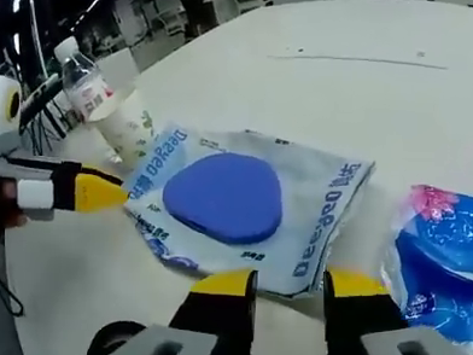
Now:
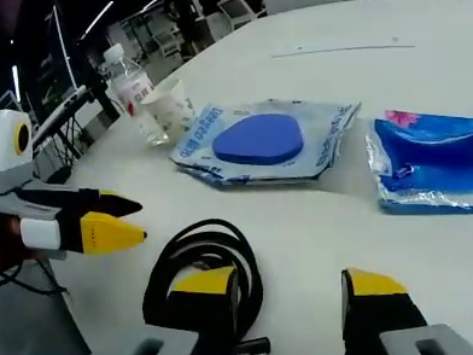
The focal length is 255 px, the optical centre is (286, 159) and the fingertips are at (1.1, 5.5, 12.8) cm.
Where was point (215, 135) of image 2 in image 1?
[171, 174]
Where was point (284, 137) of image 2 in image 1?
[255, 201]
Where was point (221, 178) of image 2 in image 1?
[164, 251]
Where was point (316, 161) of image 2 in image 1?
[295, 266]
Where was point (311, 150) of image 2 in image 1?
[291, 238]
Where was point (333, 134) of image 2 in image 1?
[326, 225]
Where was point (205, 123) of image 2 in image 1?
[162, 153]
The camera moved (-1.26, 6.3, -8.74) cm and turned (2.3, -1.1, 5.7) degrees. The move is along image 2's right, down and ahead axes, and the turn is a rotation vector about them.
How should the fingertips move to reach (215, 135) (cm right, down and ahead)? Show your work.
Match in image 1: (171, 174)
Lens distortion: small
Without the rotation = (171, 174) rotated by (-2.3, 1.1, -5.7) degrees = (179, 195)
Parallax in y = 195 - 135 = 60 px
Pixels from centre = 195 - 159 = 36 px
Depth = (focal length * move down - pixels from centre * move ahead) / parallax = (255 * 6.3 - 36 * (-8.74)) / 60 = (1606.5 - (-314.64)) / 60 = 1921.14 / 60 = 32.0 cm
Right of the camera ≈ -9.2 cm
Down from the camera ≈ -3.1 cm
Offset = (right, down, depth) - fingertips = (-9.2, -3.1, 32.0) - (1.1, 5.5, 12.8) = (-10.3, -8.6, 19.2) cm
Between the fingers? no
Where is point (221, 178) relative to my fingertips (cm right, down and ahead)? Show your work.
Match in image 1: (164, 251)
Lens distortion: too large to triangulate
Estimated depth ≈ 25.2 cm
Right of the camera ≈ -6.6 cm
Down from the camera ≈ 1.9 cm
Offset = (right, down, depth) - fingertips = (-6.6, 1.9, 25.2) - (1.1, 5.5, 12.8) = (-7.7, -3.6, 12.4) cm
Between the fingers? no
